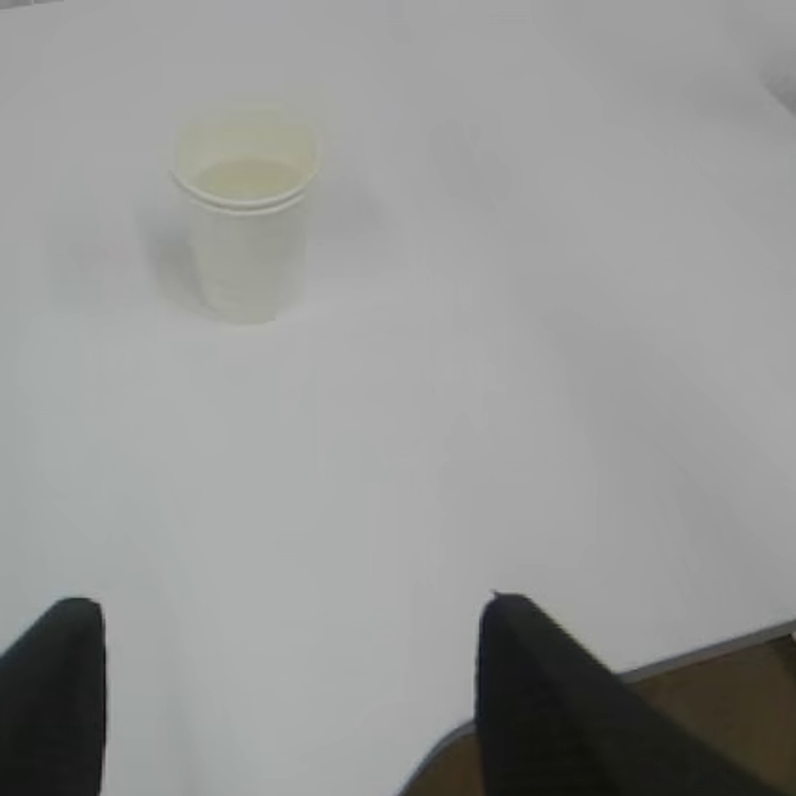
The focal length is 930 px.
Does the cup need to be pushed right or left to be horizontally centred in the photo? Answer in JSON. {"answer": "right"}
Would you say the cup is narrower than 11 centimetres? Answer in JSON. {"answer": true}
